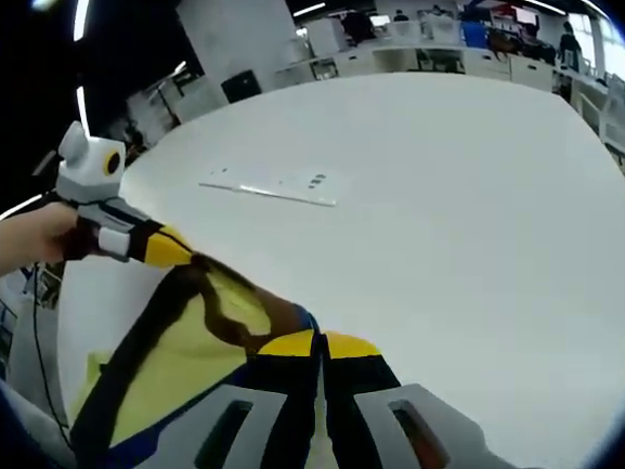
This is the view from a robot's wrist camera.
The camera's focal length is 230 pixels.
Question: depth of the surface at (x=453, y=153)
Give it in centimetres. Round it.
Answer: About 22 centimetres

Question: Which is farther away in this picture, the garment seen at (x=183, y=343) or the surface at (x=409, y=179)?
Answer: The surface at (x=409, y=179)

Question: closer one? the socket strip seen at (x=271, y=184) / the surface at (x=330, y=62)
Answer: The socket strip seen at (x=271, y=184)

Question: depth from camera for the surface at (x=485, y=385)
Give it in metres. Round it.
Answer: About 0.08 metres

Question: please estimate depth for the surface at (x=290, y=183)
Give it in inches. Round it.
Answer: About 11 inches

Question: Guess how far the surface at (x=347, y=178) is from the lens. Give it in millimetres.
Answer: About 243 millimetres

